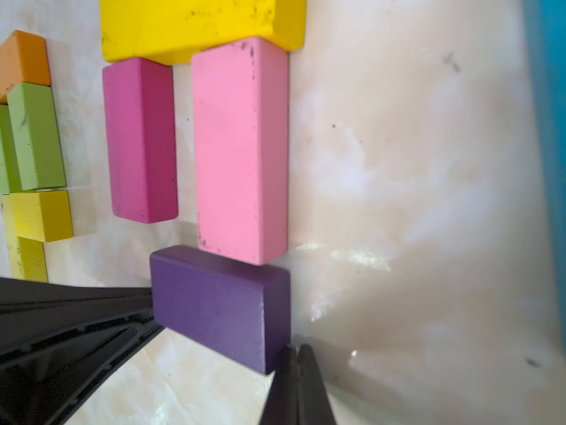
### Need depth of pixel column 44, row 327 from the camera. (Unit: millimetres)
97 mm.

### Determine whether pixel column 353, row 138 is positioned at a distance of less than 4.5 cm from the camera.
No.

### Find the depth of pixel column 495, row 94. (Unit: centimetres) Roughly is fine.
6 cm.

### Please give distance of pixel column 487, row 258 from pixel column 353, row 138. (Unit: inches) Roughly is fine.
2 in.

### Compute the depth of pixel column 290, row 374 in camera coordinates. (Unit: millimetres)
80 mm.

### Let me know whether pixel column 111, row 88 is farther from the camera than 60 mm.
Yes.

